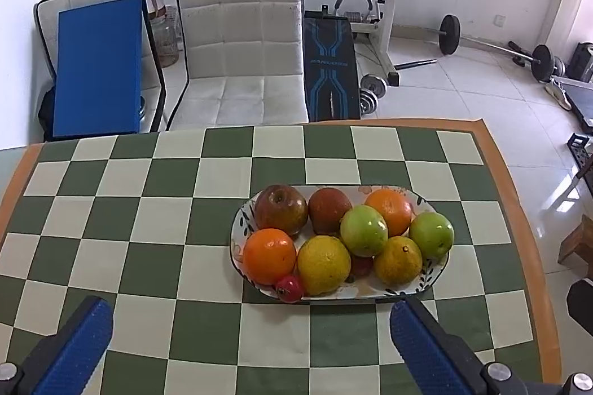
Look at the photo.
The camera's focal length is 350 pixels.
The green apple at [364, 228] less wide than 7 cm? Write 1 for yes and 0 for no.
1
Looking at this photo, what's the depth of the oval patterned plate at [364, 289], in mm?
Roughly 370 mm
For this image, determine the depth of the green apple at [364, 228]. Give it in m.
Roughly 0.349 m
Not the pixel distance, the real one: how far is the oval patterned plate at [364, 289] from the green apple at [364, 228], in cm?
Roughly 7.6 cm
